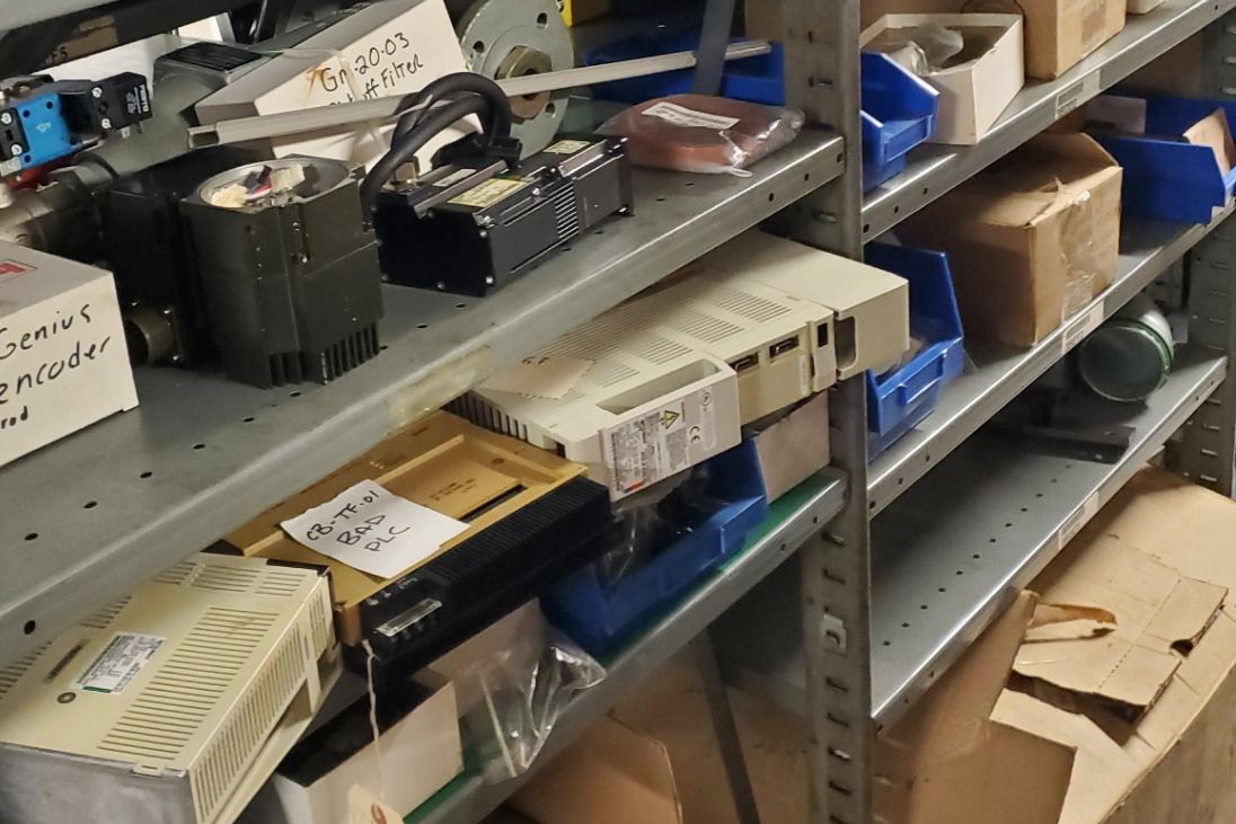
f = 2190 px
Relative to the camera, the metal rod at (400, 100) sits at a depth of 1395 mm.
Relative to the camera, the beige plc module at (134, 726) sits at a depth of 1133 mm.
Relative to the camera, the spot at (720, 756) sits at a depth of 1873 mm.
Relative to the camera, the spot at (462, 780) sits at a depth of 1380 mm.
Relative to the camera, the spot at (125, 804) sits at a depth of 1106 mm.
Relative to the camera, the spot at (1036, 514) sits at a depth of 2069 mm.
